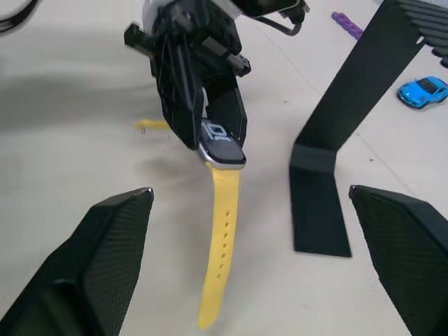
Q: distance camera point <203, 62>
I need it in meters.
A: 0.194 meters
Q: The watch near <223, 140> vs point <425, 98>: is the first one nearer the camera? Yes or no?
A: Yes
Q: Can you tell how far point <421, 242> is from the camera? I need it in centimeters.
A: 6.5 centimeters
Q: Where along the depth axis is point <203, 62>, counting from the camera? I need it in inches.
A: 7.7 inches
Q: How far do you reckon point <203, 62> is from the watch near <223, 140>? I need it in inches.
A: 2.6 inches
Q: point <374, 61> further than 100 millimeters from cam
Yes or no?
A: Yes
